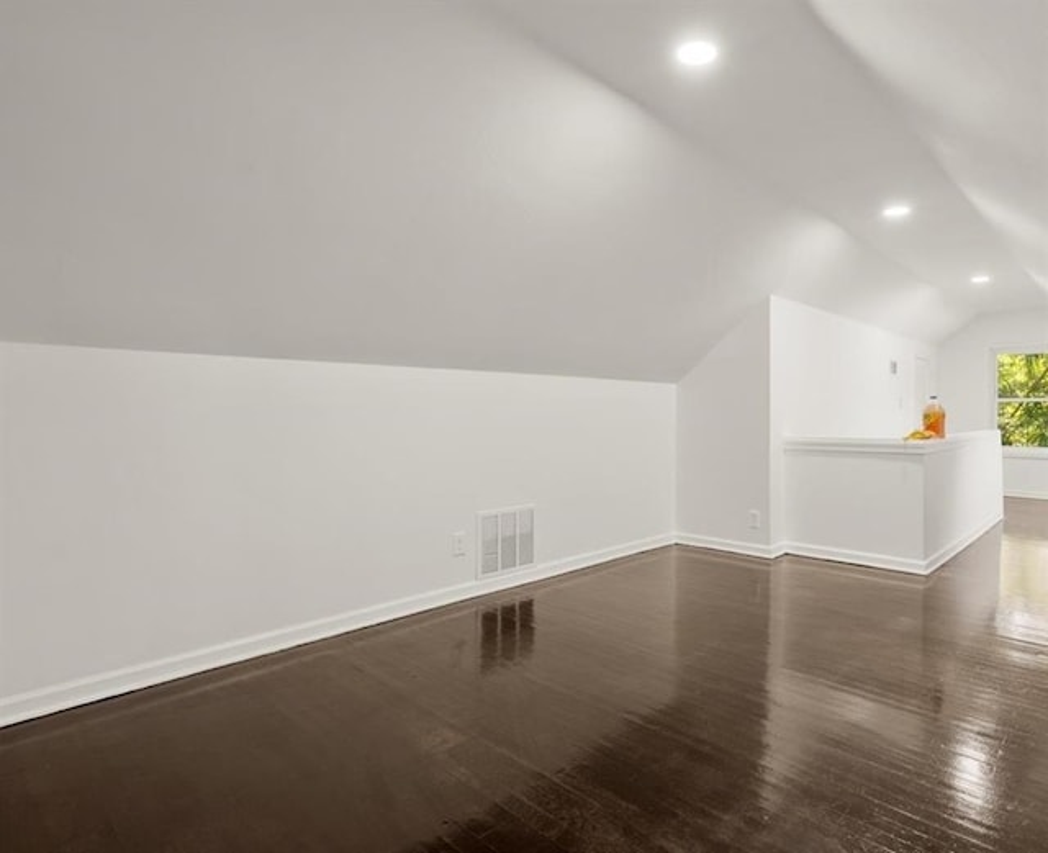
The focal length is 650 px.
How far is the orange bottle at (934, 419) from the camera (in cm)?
494.1
